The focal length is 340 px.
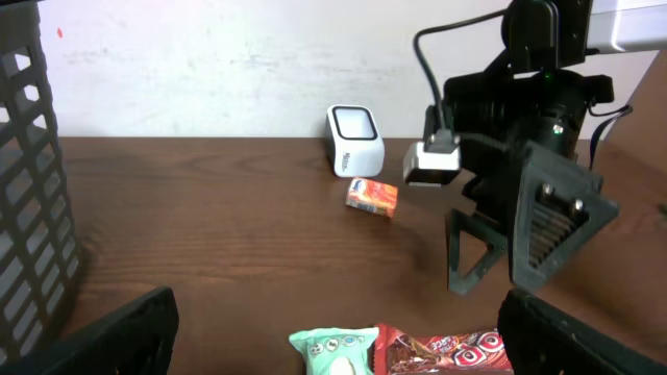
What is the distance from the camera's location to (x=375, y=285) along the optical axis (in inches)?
15.85

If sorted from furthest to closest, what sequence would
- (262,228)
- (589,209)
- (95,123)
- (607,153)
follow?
(607,153)
(95,123)
(262,228)
(589,209)

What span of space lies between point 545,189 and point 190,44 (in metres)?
0.549

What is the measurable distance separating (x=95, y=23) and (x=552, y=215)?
632 millimetres

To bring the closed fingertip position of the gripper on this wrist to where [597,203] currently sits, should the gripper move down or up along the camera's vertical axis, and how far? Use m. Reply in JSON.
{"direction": "up", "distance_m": 0.024}

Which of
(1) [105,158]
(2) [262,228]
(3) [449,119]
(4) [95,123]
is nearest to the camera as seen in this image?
(3) [449,119]

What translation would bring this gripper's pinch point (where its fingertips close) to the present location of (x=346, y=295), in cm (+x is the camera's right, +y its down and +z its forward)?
(1.3, 8.9, 29.1)

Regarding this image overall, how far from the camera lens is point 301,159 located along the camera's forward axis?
61.7 cm

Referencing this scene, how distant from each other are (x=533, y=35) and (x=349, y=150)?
1.060 feet

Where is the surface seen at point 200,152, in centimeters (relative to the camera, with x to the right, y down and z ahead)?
(-23.5, -6.2, 58.7)

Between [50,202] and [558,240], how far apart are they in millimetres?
365

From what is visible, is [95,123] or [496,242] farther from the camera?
[95,123]

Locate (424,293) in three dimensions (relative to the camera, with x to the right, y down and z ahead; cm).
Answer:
(10.6, 12.6, 40.5)

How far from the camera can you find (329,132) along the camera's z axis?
1.975 feet

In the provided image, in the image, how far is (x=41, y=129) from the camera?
0.781 feet

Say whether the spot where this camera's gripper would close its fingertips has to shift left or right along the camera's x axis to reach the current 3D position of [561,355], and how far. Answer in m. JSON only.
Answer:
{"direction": "right", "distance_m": 0.049}

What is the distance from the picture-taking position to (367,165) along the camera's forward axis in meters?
0.575

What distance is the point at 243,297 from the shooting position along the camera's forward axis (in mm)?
364

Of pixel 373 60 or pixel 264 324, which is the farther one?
pixel 373 60

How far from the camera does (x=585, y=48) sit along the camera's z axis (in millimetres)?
252

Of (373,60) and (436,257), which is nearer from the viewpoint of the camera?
(436,257)

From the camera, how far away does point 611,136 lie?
3.040 ft

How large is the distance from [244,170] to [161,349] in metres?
0.486

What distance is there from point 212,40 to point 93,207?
31.2 centimetres

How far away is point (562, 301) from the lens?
42.4 cm

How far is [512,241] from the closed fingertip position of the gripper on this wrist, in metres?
0.164

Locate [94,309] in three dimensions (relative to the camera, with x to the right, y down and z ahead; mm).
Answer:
(-236, 119, 326)
